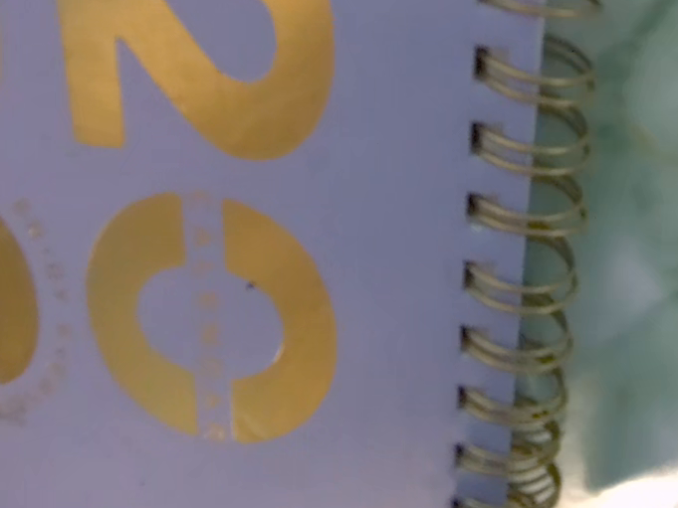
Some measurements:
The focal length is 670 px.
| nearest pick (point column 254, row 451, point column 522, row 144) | Point column 522, row 144. |
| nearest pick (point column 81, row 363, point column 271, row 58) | Point column 271, row 58. |
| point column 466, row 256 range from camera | 97 millimeters. |
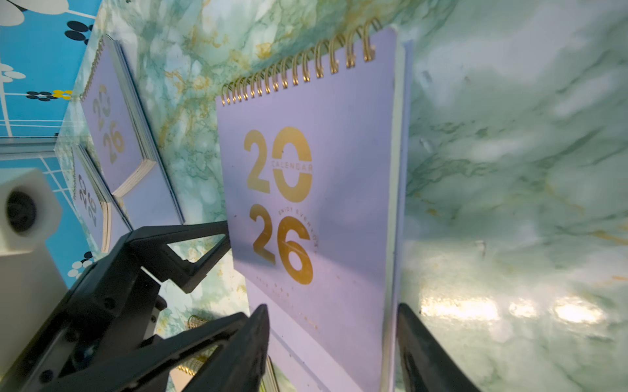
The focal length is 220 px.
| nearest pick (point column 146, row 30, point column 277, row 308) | Point column 277, row 308. |
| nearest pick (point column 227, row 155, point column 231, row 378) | Point column 231, row 378. |
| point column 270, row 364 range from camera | 208 millimeters. |
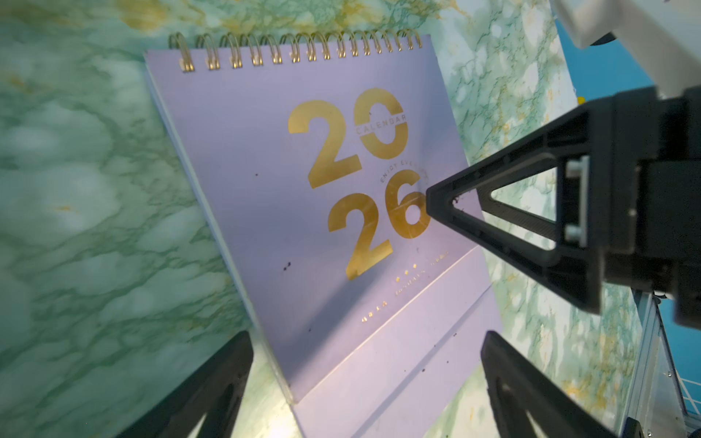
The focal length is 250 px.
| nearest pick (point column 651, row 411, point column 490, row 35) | Point column 490, row 35. |
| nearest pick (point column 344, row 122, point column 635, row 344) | Point column 344, row 122. |
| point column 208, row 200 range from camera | 93 millimeters. |
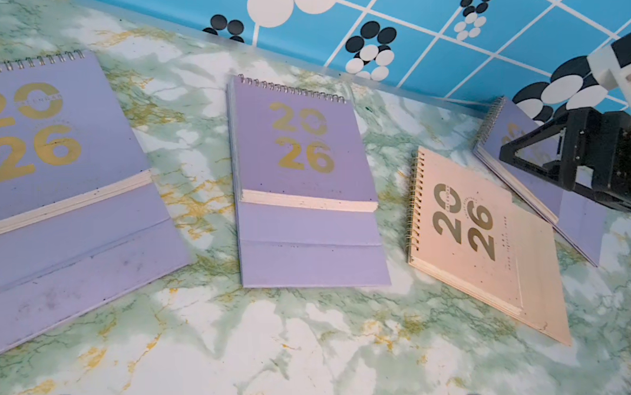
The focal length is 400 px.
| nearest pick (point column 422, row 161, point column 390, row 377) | Point column 390, row 377. |
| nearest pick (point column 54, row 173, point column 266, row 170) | Point column 54, row 173. |
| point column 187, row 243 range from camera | 326 millimeters. |
